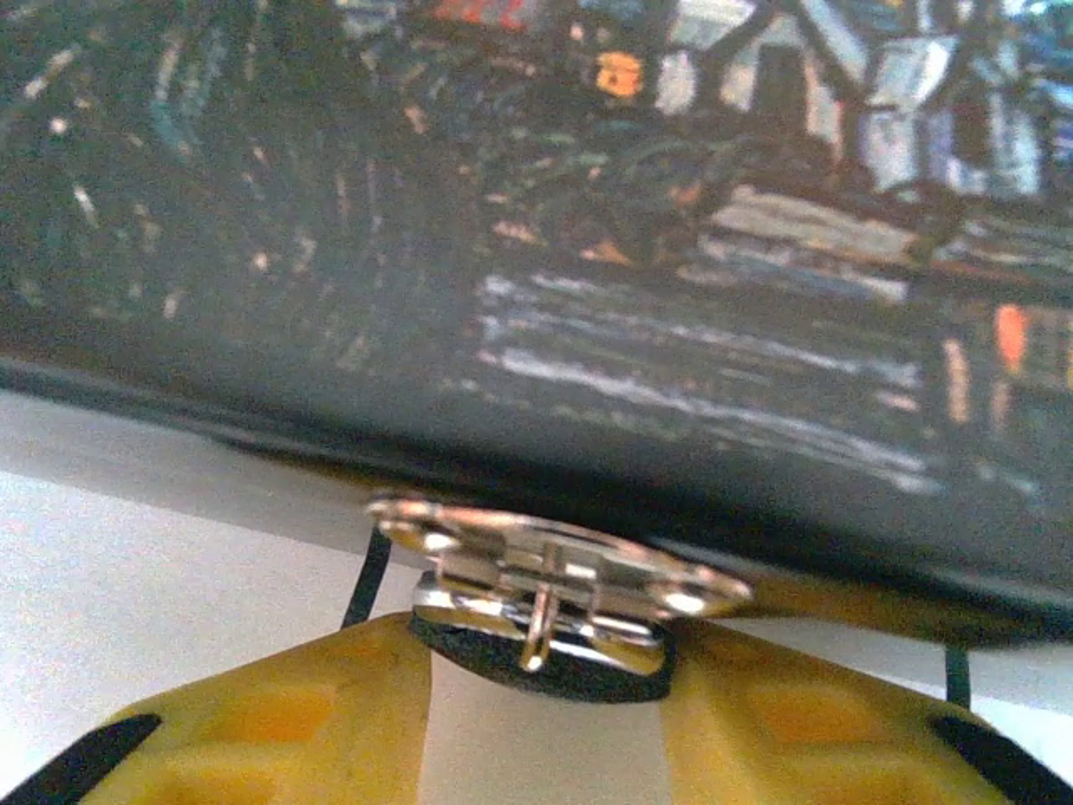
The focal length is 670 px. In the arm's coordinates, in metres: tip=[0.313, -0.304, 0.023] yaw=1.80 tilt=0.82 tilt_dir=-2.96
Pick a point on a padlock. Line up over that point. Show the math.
Padlock: pixel (545, 602)
Spot straight below the gripper: (543, 647)
Error right in the image: about -0.001 m
Error up in the image: about 0.003 m
Image right, in the arm's axes = (cos(yaw), sin(yaw)) = (cos(1.80), sin(1.80)) = (-0.227, 0.974)
Image up, in the arm's axes = (-sin(yaw), cos(yaw)) = (-0.974, -0.227)
Move = error right * image right + error up * image up = -0.001 * (-0.227, 0.974) + 0.003 * (-0.974, -0.227) = (-0.003, -0.002) m
Goal = tip + move = (0.313, -0.304) + (-0.003, -0.002) = (0.310, -0.306) m
Distance to move = sqrt((-0.003)^2 + (-0.002)^2) = 0.004 m
Already lined up (within 0.02 m)? 0.004 < 0.02, so yes
